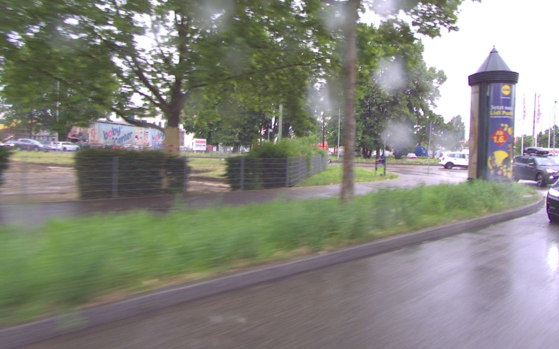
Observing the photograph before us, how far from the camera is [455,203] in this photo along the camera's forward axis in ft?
33.2

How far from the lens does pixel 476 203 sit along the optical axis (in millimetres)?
10482

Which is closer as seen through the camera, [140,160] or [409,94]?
[140,160]

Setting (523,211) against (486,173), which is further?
(486,173)

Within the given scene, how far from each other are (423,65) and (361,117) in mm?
13267

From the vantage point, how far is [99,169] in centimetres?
1247

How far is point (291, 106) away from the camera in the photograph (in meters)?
15.7

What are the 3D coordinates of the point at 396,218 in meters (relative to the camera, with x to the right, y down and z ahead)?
(2.39, 0.85, 8.37)

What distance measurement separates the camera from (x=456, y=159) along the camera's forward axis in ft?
132

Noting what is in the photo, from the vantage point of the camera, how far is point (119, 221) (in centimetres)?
785

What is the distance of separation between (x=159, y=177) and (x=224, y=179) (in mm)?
3414

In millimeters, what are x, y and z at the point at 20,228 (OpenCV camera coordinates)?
(-4478, 897, 6834)

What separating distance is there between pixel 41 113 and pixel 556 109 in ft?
307

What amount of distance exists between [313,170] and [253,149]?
277 inches

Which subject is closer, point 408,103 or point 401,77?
point 401,77

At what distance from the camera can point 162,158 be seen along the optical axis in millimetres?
13756

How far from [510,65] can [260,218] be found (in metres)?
11.7

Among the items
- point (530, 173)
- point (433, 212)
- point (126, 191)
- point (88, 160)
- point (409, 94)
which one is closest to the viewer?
point (433, 212)

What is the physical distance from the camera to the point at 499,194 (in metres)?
12.0

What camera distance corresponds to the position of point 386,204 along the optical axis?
7.92m

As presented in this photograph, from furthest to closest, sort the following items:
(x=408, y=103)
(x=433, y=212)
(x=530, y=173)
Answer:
(x=408, y=103) → (x=530, y=173) → (x=433, y=212)

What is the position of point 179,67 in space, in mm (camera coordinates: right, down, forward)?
(-3143, -3241, 12400)

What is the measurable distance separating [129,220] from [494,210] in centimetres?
875
